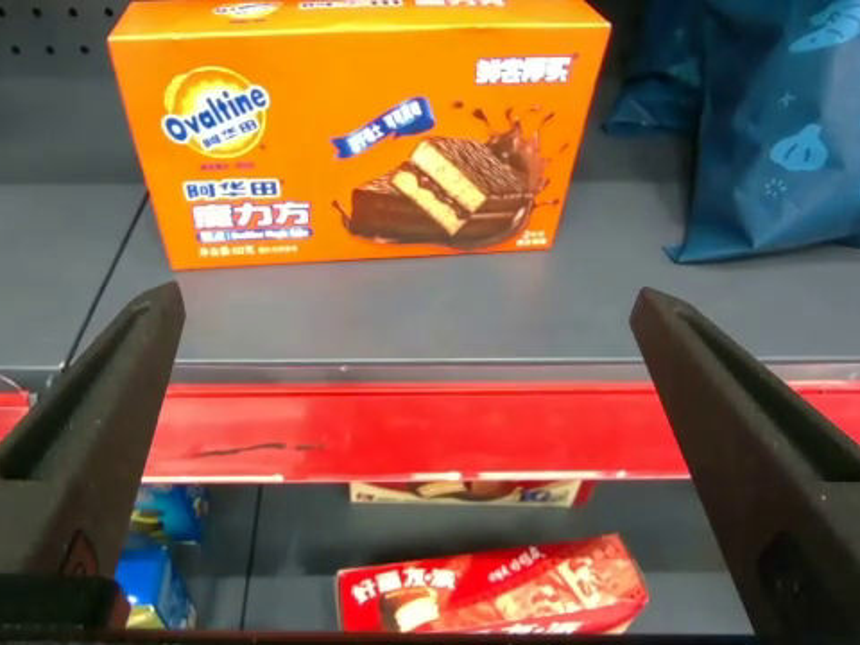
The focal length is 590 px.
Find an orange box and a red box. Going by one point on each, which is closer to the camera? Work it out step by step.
Orange box: at (357, 124), depth ≈ 23.3 cm
Red box: at (497, 588), depth ≈ 48.7 cm
Comparison: 23.3 < 48.7
Closer: orange box
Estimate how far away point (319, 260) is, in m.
0.278
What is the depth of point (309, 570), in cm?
59.5
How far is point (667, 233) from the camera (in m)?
0.304
